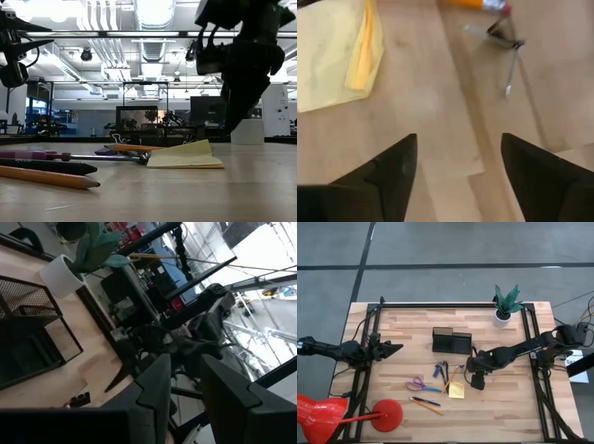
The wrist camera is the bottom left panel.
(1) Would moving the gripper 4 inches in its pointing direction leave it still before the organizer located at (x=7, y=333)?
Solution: yes
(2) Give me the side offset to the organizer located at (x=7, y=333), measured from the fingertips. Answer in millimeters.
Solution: 219 to the left
